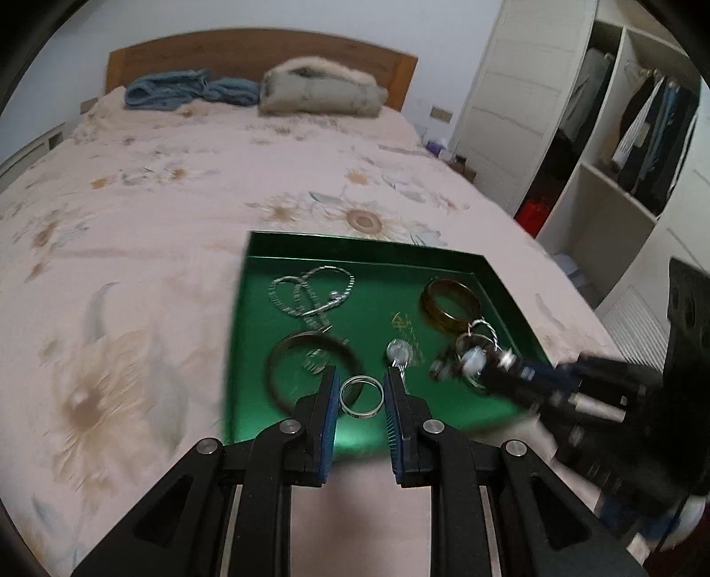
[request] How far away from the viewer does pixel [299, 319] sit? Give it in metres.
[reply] 0.239 metres.
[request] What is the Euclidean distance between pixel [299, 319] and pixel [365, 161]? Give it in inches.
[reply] 21.7 inches.
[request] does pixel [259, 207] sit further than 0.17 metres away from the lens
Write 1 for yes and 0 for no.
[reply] 1
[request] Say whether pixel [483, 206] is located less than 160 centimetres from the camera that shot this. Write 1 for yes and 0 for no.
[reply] 1
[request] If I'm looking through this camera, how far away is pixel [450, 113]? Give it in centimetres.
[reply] 148.3 centimetres.
